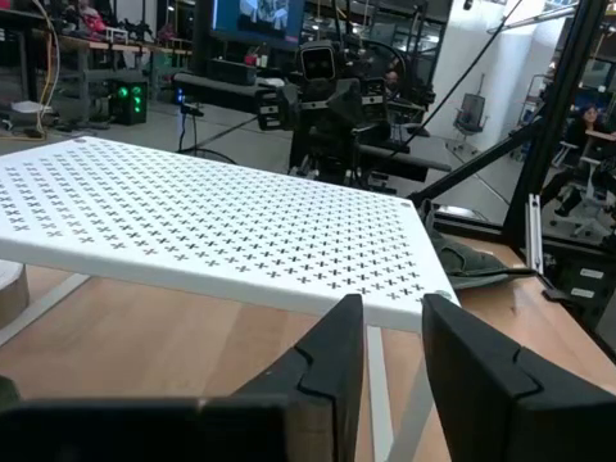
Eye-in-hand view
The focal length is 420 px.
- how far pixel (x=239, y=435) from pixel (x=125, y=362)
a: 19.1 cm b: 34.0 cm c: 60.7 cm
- b
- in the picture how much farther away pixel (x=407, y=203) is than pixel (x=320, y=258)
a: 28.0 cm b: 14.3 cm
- b
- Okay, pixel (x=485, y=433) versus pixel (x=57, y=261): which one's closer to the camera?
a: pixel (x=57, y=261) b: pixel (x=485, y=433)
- b
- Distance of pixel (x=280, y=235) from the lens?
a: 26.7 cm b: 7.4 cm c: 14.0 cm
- a
